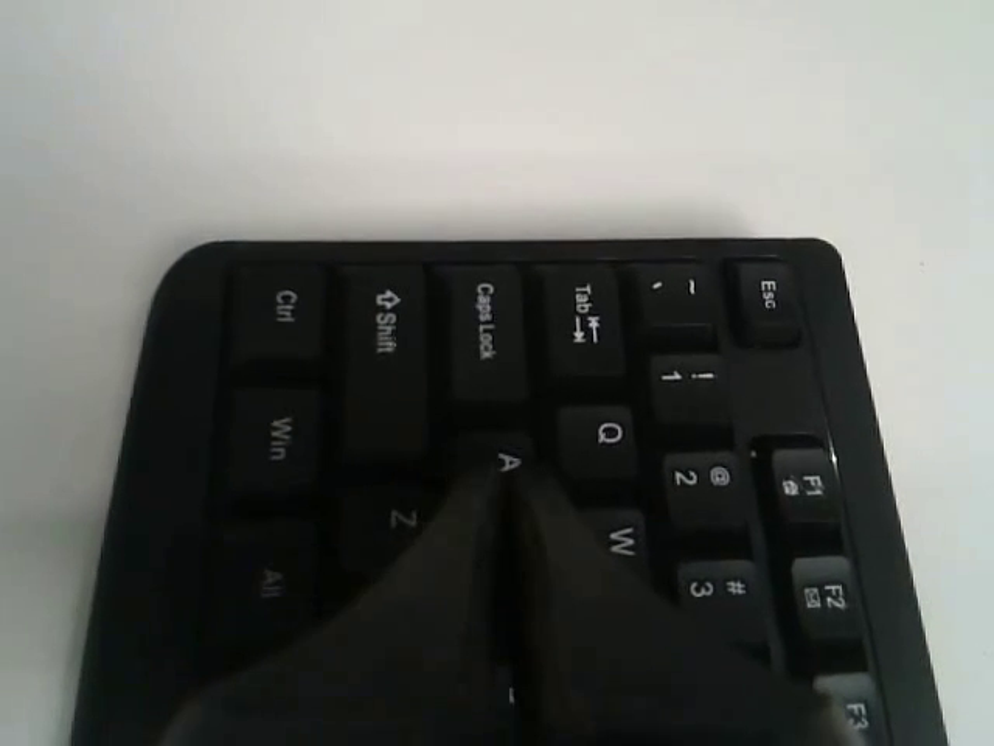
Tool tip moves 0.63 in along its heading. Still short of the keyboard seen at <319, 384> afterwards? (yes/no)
Yes.
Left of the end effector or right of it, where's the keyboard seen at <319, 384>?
Left.
